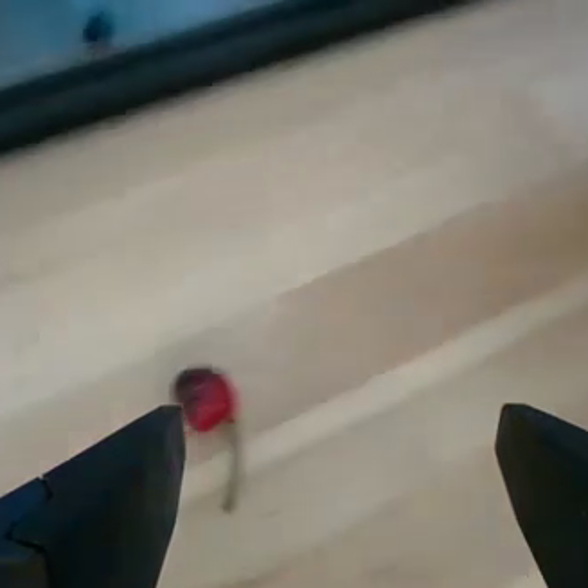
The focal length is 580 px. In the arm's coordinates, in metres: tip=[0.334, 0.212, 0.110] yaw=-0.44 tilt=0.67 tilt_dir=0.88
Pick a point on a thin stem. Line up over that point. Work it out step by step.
Thin stem: pixel (236, 472)
Spot straight below the gripper: (240, 471)
Gap right in the image: about -0.002 m
Gap up in the image: about 0.000 m
Image right, in the arm's axes = (cos(yaw), sin(yaw)) = (cos(-0.44), sin(-0.44)) = (0.905, -0.426)
Image up, in the arm's axes = (-sin(yaw), cos(yaw)) = (0.426, 0.905)
Move = gap right * image right + gap up * image up = -0.002 * (0.905, -0.426) + 0.000 * (0.426, 0.905) = (-0.002, 0.001) m
Goal = tip + move = (0.334, 0.212) + (-0.002, 0.001) = (0.332, 0.213) m
Distance to move = sqrt((-0.002)^2 + 0.001^2) = 0.002 m
Lined up before the move (within 0.02 m)? 0.002 < 0.02, so yes
